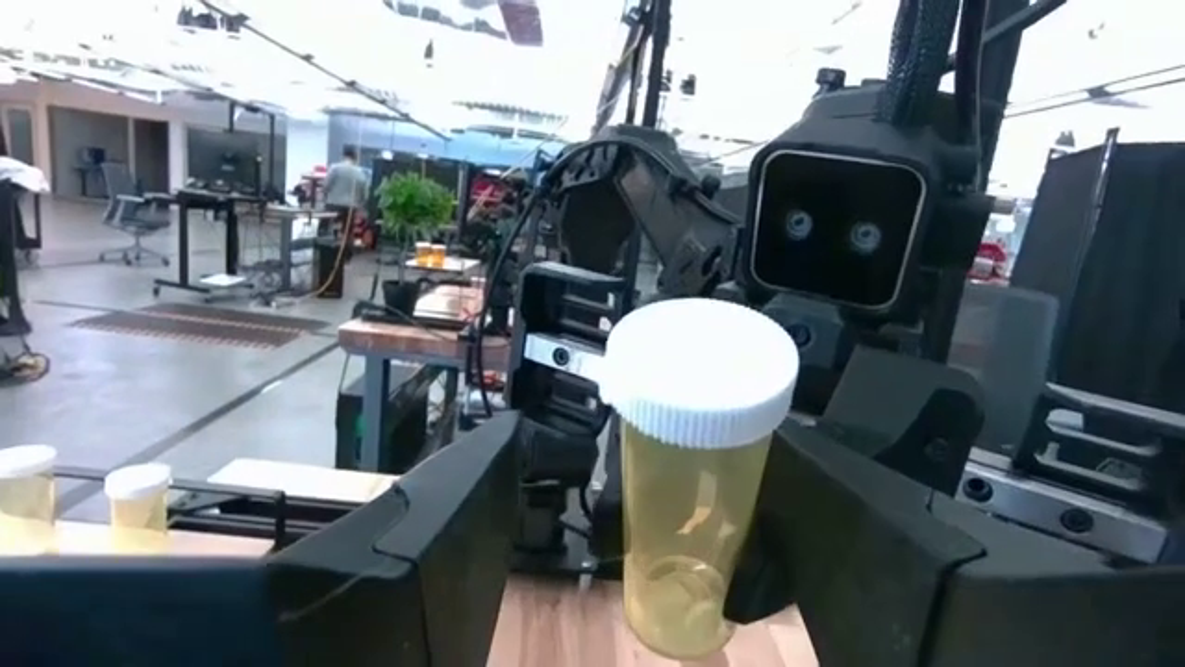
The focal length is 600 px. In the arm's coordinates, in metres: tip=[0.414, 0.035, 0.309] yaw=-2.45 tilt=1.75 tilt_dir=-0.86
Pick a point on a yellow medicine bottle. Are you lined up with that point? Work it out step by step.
Yellow medicine bottle: at (689, 510)
Going straight down, the gripper lands at: (632, 593)
Gap right in the picture ~ 0.005 m
Gap up in the picture ~ -0.018 m, ignoring height (the point only appears above the landing spot because of the viewpoint)
Picture right, in the arm's axes = (cos(yaw), sin(yaw)) = (cos(-2.45), sin(-2.45)) = (-0.770, -0.638)
Picture up, in the arm's axes = (-sin(yaw), cos(yaw)) = (0.638, -0.770)
Move = gap right * picture right + gap up * picture up = 0.005 * (-0.770, -0.638) + (-0.018) * (0.638, -0.770) = (-0.015, 0.011) m
Target = tip + move = (0.414, 0.035) + (-0.015, 0.011) = (0.399, 0.046) m
Length of the move = sqrt((-0.015)**2 + 0.011**2) = 0.019 m
Lined up (within 0.02 m)? 0.019 < 0.02, so yes
